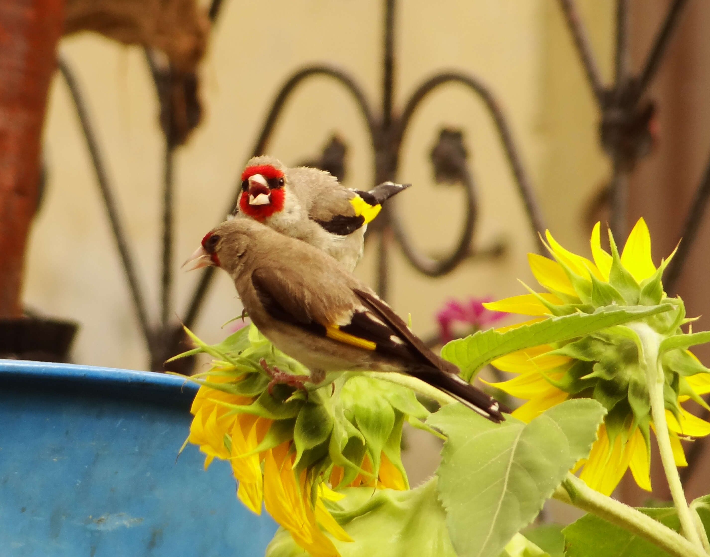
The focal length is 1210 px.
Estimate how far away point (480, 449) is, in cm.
36.7
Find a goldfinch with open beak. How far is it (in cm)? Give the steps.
Location: (324, 312)
Edge pixels: (204, 238), (502, 418)
Apparent span = √((502 − 204)² + (418 − 238)²) = 348 px
True span ≈ 12.6 cm
Depth = focal length × true span / apparent span = 1210 × 12.6 / 348 = 43.8 cm
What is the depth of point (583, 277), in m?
0.44
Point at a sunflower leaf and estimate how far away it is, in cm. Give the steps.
Location: (537, 336)
Edge pixels: (443, 357), (669, 303)
Apparent span = √((669 − 443)² + (357 − 303)²) = 232 px
True span ≈ 7.3 cm
Depth = focal length × true span / apparent span = 1210 × 7.3 / 232 = 38.1 cm
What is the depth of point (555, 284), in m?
0.45
